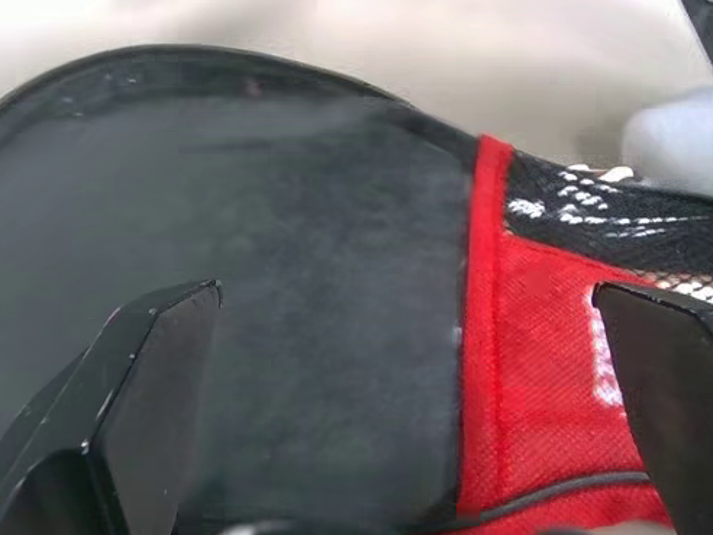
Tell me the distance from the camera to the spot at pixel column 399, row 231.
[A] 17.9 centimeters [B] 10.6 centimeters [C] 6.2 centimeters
[A] 17.9 centimeters
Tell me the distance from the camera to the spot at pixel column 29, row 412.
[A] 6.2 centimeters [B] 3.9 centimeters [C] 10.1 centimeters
[A] 6.2 centimeters
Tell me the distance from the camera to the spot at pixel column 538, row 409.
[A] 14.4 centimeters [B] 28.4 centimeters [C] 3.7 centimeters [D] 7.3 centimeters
[A] 14.4 centimeters
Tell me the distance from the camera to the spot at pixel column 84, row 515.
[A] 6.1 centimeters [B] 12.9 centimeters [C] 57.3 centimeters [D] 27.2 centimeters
[A] 6.1 centimeters
